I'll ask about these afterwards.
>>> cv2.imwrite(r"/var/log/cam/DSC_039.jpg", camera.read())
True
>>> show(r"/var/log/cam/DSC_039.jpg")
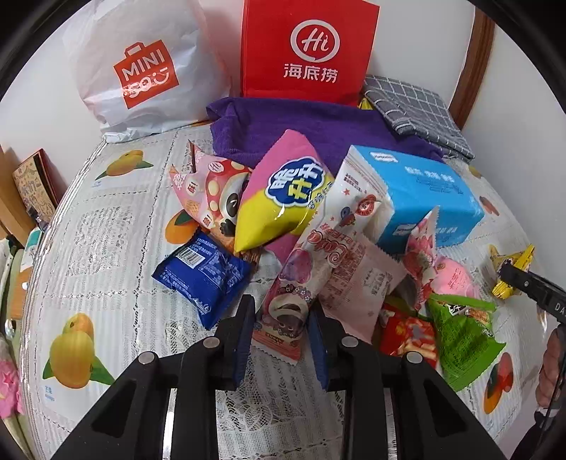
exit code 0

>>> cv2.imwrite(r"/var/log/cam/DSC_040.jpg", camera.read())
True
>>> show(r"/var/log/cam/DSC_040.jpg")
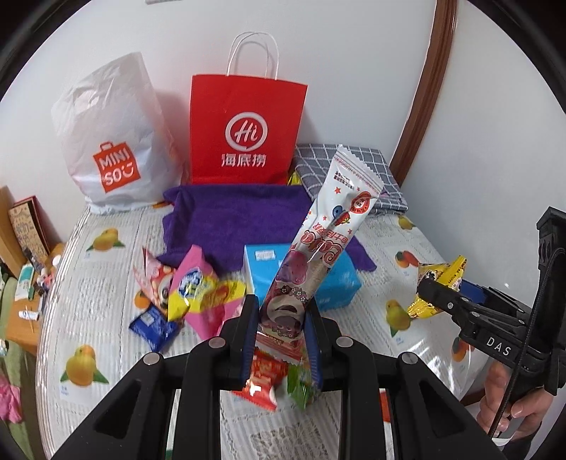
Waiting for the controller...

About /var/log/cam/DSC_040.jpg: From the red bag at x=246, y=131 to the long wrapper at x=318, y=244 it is 372 millimeters.
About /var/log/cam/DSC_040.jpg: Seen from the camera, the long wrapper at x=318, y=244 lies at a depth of 103 millimeters.
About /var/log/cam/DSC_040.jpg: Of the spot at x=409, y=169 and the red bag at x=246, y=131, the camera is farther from the spot at x=409, y=169.
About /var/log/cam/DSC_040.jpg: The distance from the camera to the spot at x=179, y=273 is 254 millimeters.
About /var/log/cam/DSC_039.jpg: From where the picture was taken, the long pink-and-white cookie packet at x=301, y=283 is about 107 millimeters away.
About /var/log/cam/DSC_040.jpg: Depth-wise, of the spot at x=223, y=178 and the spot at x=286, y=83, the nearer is the spot at x=286, y=83.
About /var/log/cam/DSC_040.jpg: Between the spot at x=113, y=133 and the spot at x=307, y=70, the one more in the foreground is the spot at x=113, y=133.
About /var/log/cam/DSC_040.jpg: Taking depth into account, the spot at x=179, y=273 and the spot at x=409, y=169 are 801 millimeters apart.
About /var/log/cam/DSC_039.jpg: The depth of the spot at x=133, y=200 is 188 millimeters.
